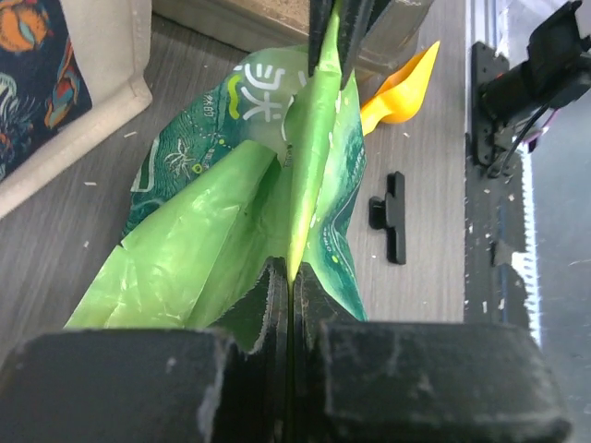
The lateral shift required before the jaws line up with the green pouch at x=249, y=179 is 18 mm to the left.
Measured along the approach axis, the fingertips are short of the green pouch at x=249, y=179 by 40 mm.
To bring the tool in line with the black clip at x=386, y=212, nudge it right.
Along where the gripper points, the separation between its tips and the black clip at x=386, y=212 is 157 mm.
